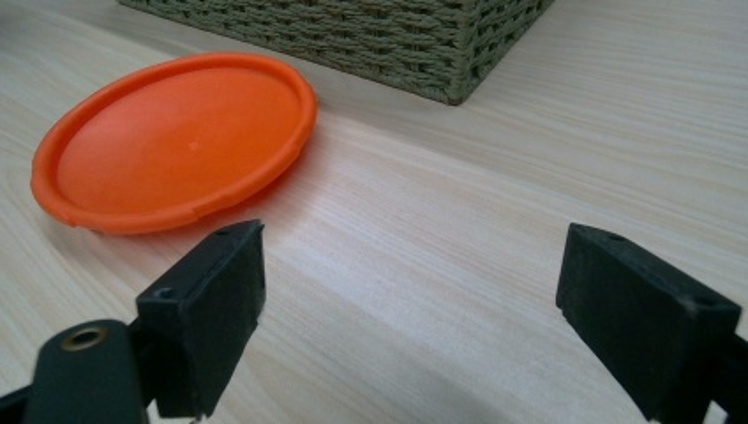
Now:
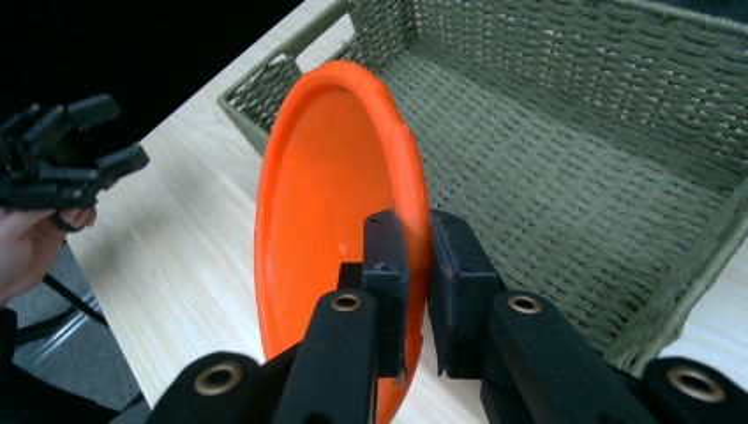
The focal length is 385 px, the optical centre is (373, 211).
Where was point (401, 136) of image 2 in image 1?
moved
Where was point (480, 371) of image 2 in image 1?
on the gripper
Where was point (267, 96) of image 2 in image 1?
out of view
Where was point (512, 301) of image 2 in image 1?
on the gripper
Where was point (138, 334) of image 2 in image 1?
out of view
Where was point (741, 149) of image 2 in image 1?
out of view
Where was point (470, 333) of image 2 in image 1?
on the gripper
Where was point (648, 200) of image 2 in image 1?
out of view
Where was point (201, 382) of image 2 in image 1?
on the gripper
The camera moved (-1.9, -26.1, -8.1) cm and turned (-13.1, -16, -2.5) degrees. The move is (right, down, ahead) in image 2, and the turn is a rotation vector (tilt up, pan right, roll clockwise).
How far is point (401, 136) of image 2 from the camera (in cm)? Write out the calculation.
Match in image 1: it moved, so can't triangulate
Depth ≈ 9.5 cm
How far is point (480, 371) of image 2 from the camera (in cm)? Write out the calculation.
Match in image 1: it moves with the camera, so can't triangulate
Depth ≈ 7.5 cm
